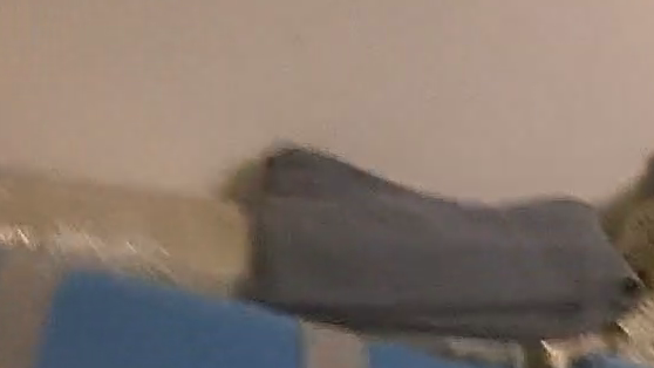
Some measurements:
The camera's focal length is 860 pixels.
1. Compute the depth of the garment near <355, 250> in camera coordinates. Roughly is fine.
Around 26 in.
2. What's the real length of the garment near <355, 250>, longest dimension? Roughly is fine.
Around 12 in.
